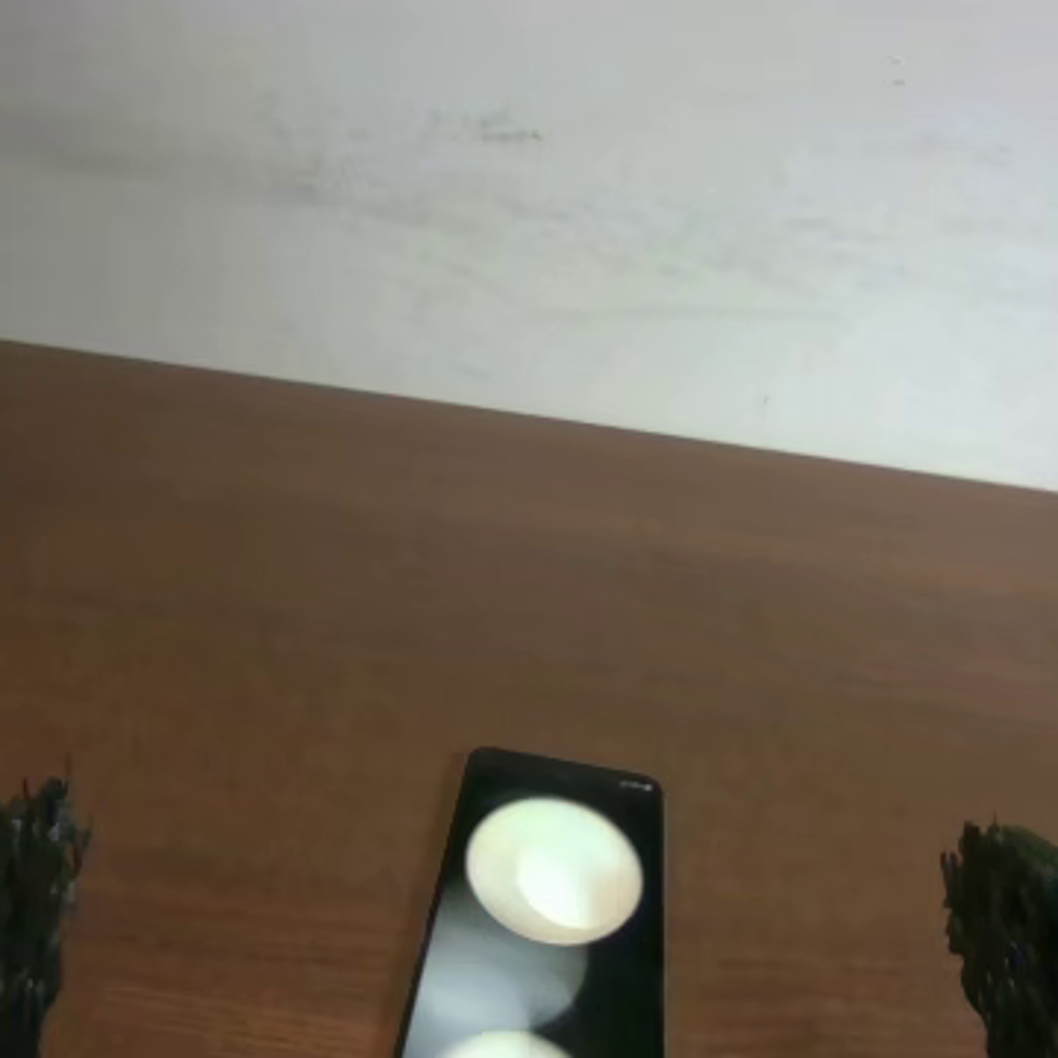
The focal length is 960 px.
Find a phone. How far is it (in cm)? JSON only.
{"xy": [539, 983], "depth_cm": 26.9}
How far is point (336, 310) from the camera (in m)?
0.598
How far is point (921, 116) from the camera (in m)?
0.523
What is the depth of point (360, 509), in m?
0.494
